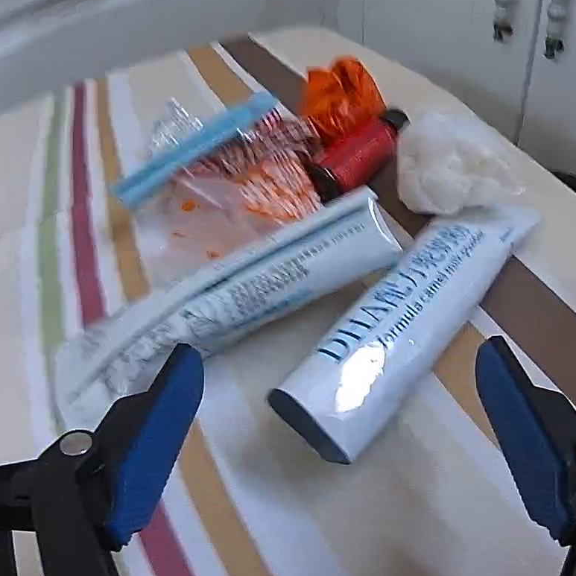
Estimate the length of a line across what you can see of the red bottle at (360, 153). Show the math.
Actual size: about 2.3 cm
Edges: (347, 135), (376, 175)
Apparent size = sqrt((376 - 347)^2 + (175 - 135)^2) = 49 px
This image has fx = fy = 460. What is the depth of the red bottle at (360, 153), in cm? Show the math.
Distance from the camera = focal length * actual size / apparent size = 460 * 2.3 / 49 = 21.6 cm
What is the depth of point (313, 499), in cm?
11.4
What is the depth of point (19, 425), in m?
0.126
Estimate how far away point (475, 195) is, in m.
0.171
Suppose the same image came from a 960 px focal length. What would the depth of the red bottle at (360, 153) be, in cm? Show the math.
Distance from the camera = focal length * actual size / apparent size = 960 * 2.3 / 49 = 45.1 cm
